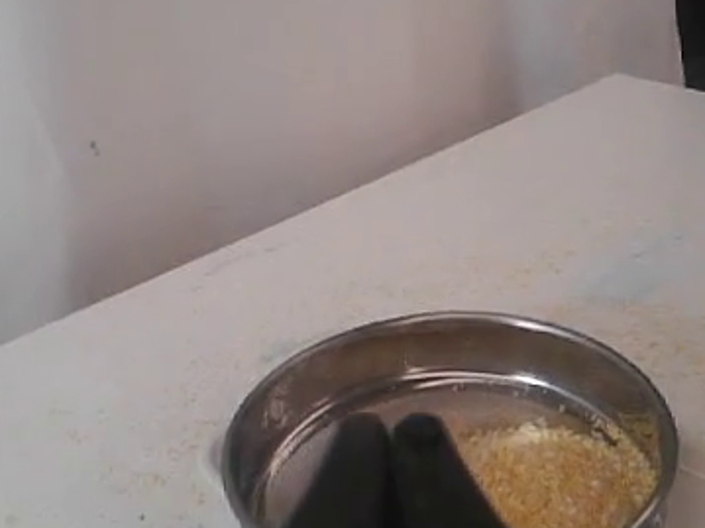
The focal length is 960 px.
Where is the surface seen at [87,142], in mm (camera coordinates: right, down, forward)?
(-201, -93, 737)

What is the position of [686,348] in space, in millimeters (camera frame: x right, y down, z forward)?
(201, 51, 580)

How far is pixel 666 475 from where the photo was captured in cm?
41.5

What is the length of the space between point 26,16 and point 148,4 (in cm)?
8.9

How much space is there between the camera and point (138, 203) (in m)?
0.778

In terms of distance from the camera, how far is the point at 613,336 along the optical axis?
606 millimetres

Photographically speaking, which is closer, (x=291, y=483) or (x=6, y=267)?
(x=291, y=483)

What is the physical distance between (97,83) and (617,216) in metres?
0.414

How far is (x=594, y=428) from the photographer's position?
518 mm

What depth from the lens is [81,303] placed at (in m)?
0.784

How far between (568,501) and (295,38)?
0.485m

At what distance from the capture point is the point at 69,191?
2.439 feet

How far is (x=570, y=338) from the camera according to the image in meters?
0.533

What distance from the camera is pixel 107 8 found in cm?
71.0

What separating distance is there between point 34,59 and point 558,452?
45.7cm

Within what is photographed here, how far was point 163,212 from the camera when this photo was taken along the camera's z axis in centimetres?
79.2

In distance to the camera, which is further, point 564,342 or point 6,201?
point 6,201

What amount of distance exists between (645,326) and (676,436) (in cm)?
17.5

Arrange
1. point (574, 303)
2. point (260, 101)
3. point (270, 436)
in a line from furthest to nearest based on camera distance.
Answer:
point (260, 101) > point (574, 303) > point (270, 436)

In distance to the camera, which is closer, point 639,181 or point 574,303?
point 574,303

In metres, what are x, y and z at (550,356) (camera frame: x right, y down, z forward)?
(0.112, 0.052, 0.543)

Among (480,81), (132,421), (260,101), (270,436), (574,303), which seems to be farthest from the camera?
(480,81)

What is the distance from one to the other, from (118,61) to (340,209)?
0.223m
